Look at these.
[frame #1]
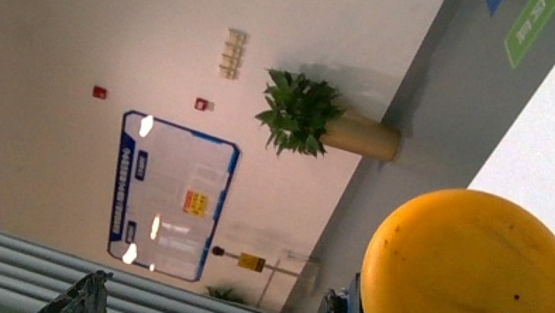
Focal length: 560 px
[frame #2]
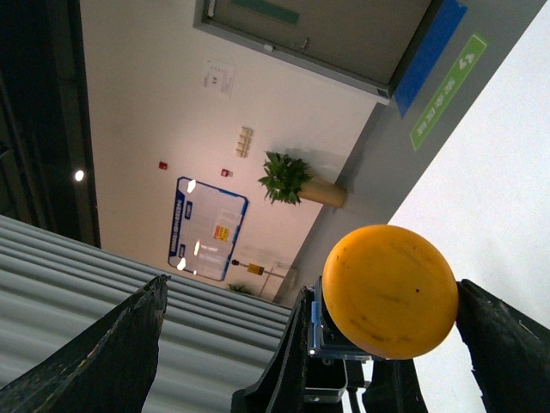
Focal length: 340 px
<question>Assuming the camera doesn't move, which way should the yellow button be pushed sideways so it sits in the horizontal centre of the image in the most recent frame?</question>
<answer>left</answer>
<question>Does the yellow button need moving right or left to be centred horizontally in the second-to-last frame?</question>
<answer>left</answer>
